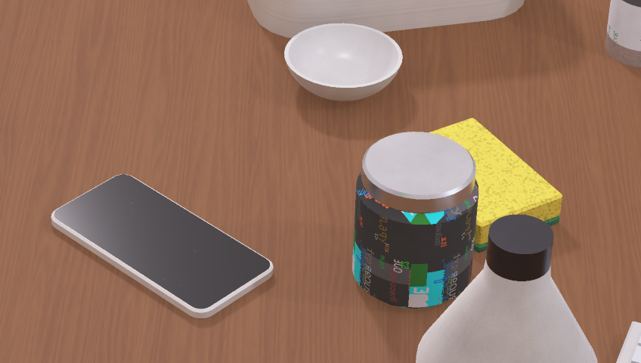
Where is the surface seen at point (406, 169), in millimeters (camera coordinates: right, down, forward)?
(56, -8, 1362)

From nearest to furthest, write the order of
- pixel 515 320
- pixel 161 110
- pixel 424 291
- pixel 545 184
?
pixel 515 320 < pixel 424 291 < pixel 545 184 < pixel 161 110

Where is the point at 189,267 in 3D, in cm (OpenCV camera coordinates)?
(-8.9, 5.8, 141.3)

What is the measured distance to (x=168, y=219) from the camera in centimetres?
145.5

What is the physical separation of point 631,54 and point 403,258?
1.201 ft

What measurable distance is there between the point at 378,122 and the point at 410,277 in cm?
22.6

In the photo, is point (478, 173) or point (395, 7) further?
point (395, 7)

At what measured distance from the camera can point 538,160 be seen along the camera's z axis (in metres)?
1.54

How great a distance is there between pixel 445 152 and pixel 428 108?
0.702 ft

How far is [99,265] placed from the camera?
1426 millimetres

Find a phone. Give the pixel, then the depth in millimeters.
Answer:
(162, 246), 1431 millimeters

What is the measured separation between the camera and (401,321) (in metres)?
1.39

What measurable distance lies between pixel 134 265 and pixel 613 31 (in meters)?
0.46

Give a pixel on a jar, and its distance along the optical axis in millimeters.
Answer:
(415, 220), 1349 millimeters

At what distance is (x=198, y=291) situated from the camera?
1393 mm

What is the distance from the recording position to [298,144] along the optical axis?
154.7 cm

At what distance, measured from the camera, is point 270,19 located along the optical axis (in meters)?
1.66

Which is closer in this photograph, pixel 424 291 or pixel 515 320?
pixel 515 320

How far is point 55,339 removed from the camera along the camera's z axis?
136.2cm
